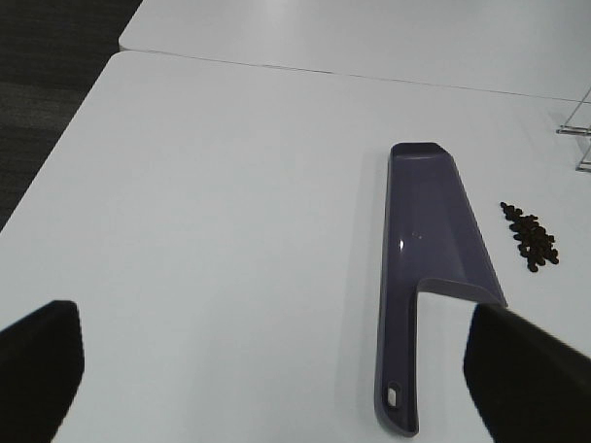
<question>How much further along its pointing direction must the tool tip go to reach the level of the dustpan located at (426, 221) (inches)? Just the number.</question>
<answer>13.9</answer>
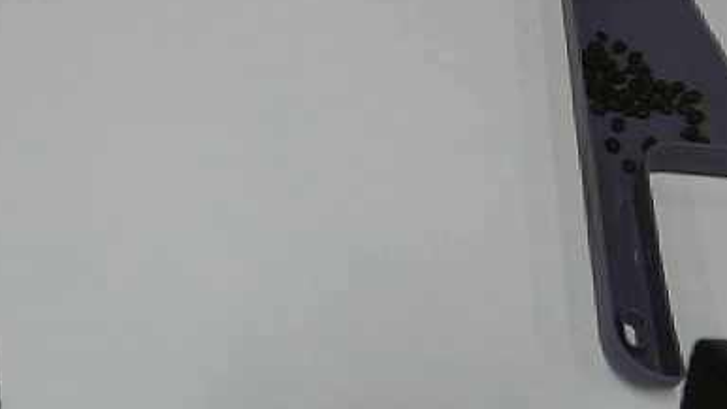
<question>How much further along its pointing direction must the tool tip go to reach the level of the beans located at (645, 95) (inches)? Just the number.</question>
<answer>15.4</answer>
